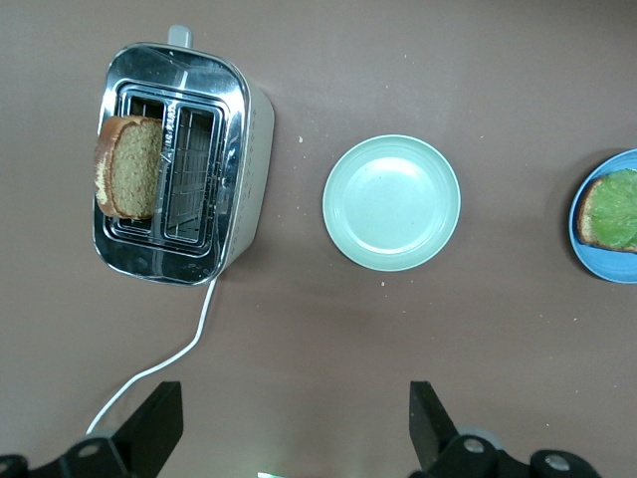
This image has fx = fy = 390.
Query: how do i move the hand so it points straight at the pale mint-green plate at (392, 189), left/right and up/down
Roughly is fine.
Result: right 11cm, up 10cm
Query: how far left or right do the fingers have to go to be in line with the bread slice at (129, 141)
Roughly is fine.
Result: left 18cm
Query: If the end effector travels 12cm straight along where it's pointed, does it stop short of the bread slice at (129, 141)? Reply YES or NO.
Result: YES
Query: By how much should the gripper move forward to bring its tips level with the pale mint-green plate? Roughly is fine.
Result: ~42cm
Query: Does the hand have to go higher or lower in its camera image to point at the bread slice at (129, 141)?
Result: up
